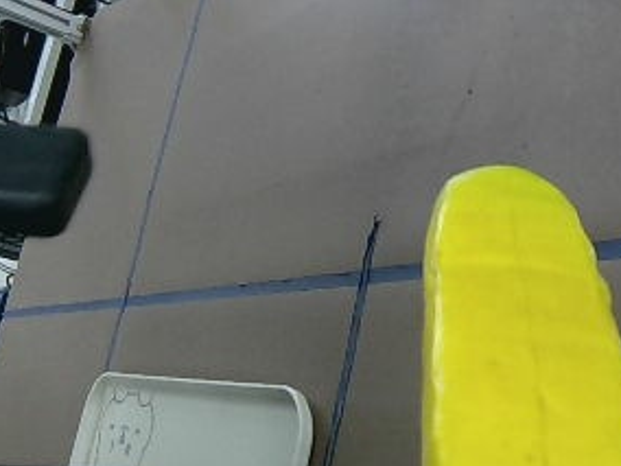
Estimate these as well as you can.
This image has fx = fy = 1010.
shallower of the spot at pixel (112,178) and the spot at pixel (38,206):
the spot at pixel (38,206)
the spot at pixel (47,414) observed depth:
1057 mm
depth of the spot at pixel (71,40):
1391 mm
